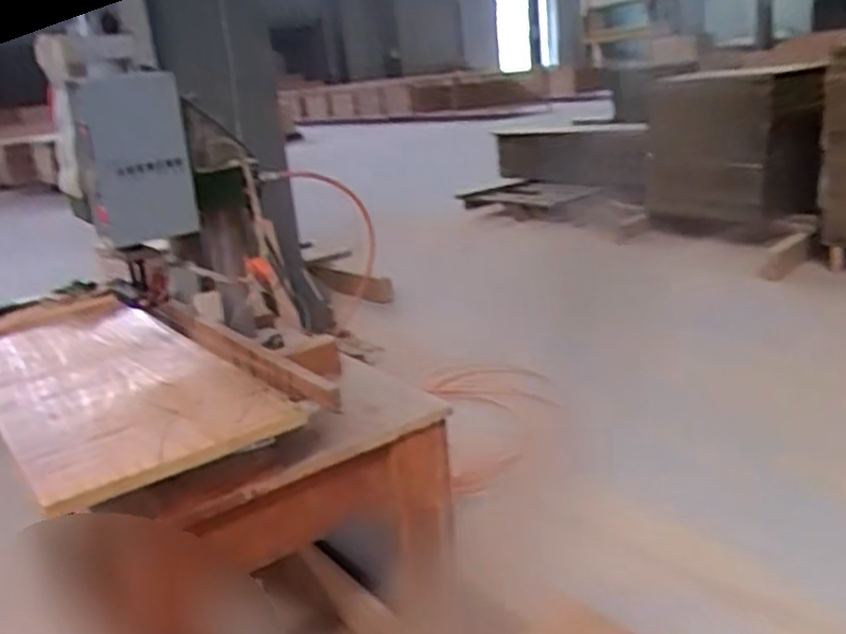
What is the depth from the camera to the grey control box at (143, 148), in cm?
111.8
